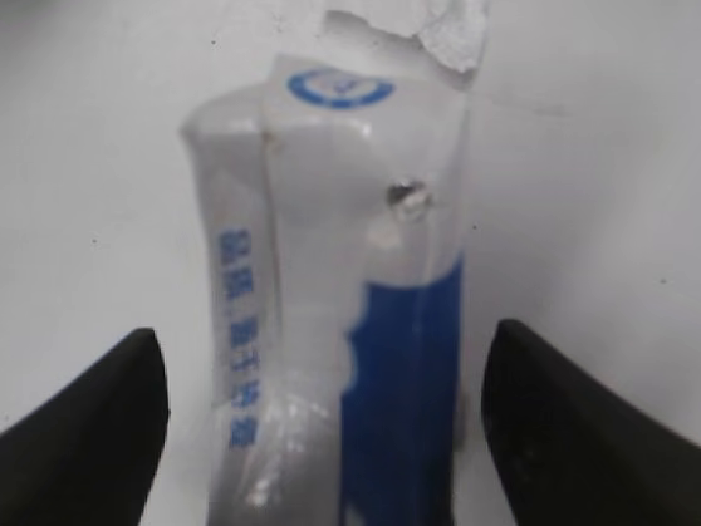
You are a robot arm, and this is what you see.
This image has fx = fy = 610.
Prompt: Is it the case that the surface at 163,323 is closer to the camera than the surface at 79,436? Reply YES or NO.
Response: NO

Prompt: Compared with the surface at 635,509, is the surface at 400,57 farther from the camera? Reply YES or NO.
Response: YES

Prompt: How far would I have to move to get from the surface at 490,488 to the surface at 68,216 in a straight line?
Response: Approximately 13.4 cm

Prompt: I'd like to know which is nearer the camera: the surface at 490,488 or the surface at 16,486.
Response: The surface at 16,486

